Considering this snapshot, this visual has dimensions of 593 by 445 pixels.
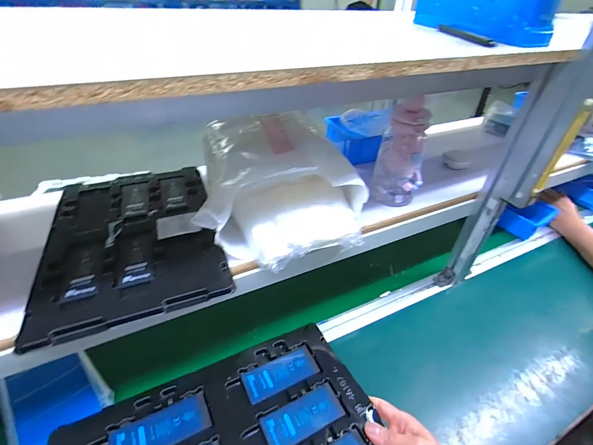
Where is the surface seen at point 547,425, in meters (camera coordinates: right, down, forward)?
(0.407, 0.328, 0.502)

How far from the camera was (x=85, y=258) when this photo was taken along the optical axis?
44.5 cm

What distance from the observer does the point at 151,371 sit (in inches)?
22.31

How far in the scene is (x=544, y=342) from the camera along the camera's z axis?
634 millimetres

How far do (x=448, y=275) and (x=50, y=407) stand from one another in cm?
75.6

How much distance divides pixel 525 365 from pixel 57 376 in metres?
0.80

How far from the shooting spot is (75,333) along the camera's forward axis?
1.194ft

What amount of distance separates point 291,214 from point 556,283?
76.2 cm

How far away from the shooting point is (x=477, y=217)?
24.31 inches

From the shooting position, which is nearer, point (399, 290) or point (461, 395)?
point (461, 395)

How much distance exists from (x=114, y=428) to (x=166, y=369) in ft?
0.69

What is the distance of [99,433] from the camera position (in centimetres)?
35.8

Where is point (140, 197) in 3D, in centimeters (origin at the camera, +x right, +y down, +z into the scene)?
(-26.9, -4.3, 56.2)

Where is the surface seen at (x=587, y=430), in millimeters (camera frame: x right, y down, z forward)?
(947, 674, 1001)

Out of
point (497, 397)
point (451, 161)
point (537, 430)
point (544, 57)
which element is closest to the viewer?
point (544, 57)

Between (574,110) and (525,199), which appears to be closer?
(574,110)

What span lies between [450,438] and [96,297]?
553mm

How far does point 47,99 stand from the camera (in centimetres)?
21.5

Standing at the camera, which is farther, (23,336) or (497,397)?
(497,397)

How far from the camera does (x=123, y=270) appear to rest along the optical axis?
43.3cm

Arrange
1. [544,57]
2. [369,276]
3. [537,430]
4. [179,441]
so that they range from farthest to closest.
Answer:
[369,276] > [537,430] > [544,57] > [179,441]

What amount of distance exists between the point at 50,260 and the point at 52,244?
0.04 m

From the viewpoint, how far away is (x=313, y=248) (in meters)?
0.45
